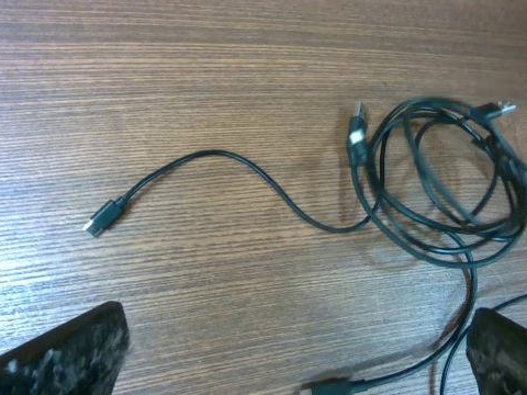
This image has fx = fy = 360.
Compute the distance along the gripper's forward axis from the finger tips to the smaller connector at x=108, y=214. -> 4.4 in in the pointing direction.
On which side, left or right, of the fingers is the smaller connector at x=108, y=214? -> For the smaller connector at x=108, y=214, it's left.
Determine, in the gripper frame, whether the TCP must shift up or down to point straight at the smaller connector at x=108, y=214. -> The gripper should go down.
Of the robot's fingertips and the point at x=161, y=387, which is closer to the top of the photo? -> The robot's fingertips are closer to the top edge than the point at x=161, y=387.
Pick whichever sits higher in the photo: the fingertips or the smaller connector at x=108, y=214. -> The smaller connector at x=108, y=214 is higher in the photo.
